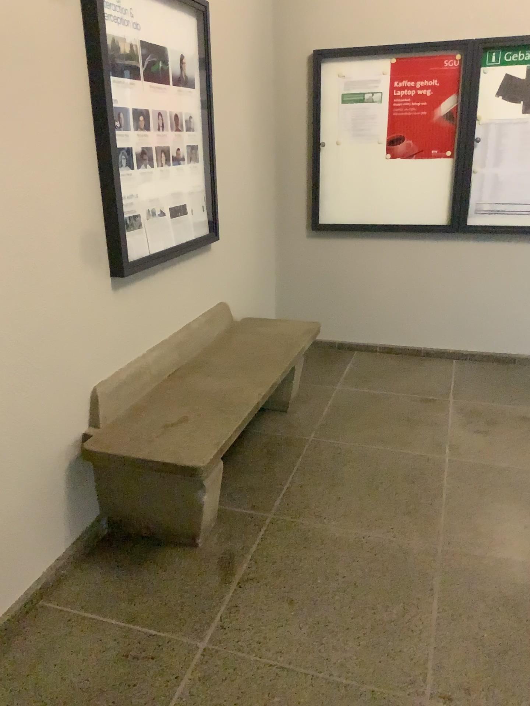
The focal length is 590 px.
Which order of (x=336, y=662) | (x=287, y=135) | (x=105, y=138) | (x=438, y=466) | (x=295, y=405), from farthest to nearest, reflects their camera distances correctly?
(x=287, y=135) > (x=295, y=405) > (x=438, y=466) > (x=105, y=138) > (x=336, y=662)

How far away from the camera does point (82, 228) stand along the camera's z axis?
6.97ft

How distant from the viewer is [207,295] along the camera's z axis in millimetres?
3225

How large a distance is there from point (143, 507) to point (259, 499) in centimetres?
53

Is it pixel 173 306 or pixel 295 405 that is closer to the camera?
pixel 173 306

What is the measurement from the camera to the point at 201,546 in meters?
2.26

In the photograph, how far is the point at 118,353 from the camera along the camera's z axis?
8.06 feet

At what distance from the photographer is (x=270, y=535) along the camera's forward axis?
2.33 m

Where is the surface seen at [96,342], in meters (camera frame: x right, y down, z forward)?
(-0.65, -0.01, 2.29)

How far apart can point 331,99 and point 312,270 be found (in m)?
1.14

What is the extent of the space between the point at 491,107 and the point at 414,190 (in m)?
0.65

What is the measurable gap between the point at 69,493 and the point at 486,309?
2.91m

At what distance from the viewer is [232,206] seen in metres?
3.47

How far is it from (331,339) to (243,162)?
1.45m

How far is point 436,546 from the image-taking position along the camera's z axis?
223 cm

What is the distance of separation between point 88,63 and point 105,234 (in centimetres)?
60

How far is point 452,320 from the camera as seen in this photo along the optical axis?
4023 millimetres

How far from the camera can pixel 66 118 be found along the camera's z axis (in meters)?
1.98

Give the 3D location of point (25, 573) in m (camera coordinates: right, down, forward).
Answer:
(-0.79, 0.76, 1.94)

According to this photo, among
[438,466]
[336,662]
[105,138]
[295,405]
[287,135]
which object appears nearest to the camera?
[336,662]

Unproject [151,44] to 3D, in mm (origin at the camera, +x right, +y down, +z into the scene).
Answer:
(-462, -1243, 2418)

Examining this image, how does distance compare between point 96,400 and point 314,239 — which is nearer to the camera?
point 96,400

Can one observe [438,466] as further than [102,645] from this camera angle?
Yes
